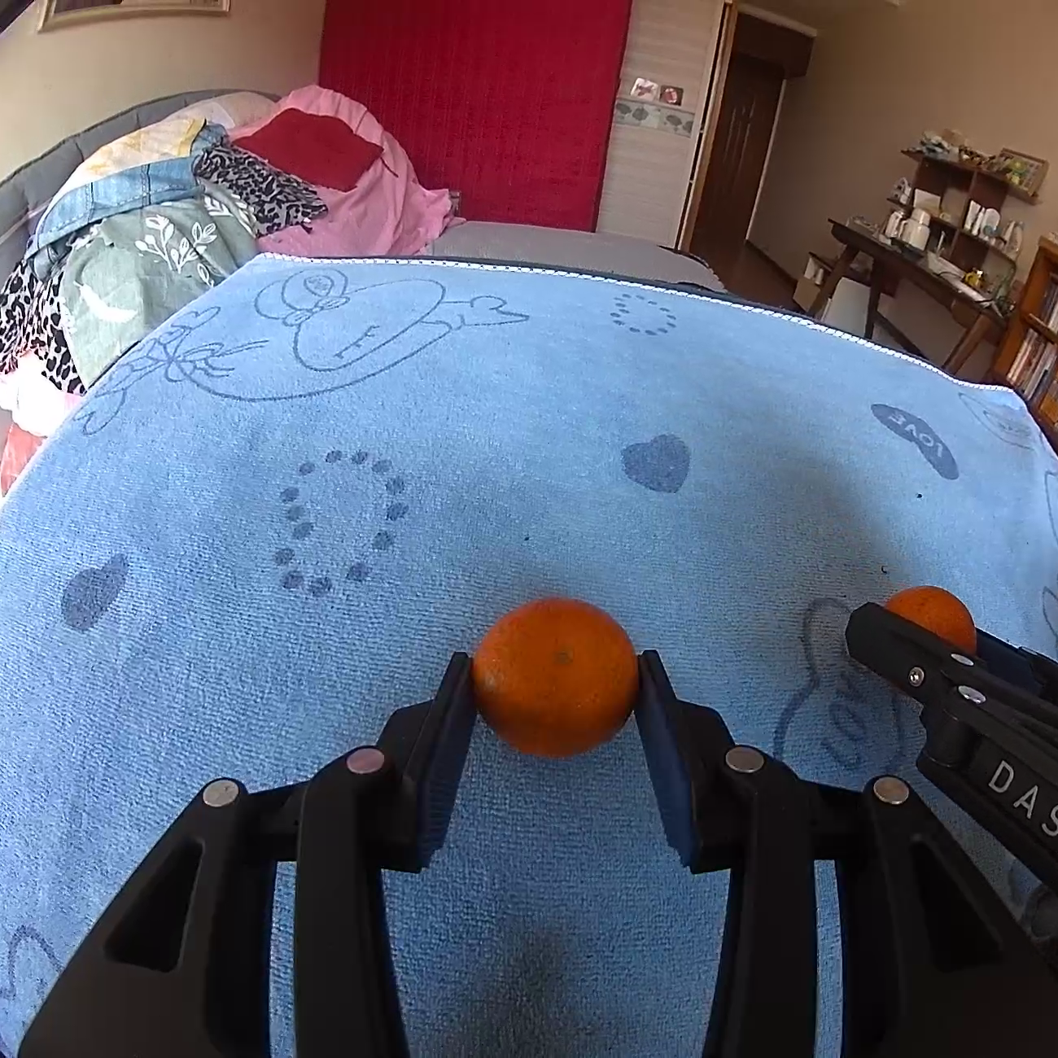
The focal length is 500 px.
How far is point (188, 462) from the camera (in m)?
0.171
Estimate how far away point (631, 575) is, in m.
0.168
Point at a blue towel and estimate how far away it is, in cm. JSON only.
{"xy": [299, 501], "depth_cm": 16.8}
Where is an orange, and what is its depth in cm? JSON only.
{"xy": [553, 674], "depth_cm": 10.4}
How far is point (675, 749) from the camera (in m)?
0.082
